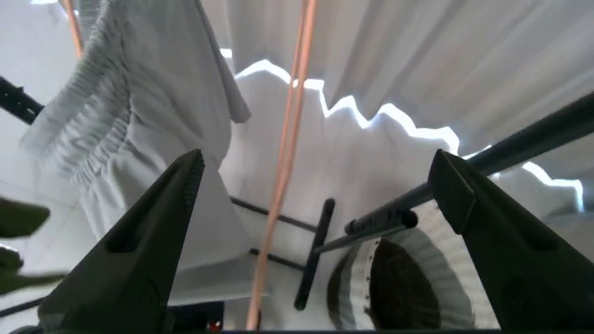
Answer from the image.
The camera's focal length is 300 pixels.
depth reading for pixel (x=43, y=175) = 42.6 inches
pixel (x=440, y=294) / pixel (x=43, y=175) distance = 56.4 inches
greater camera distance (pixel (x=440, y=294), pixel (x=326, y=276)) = pixel (x=326, y=276)
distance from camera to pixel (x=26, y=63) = 47.4 inches
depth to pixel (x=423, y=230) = 34.1 inches
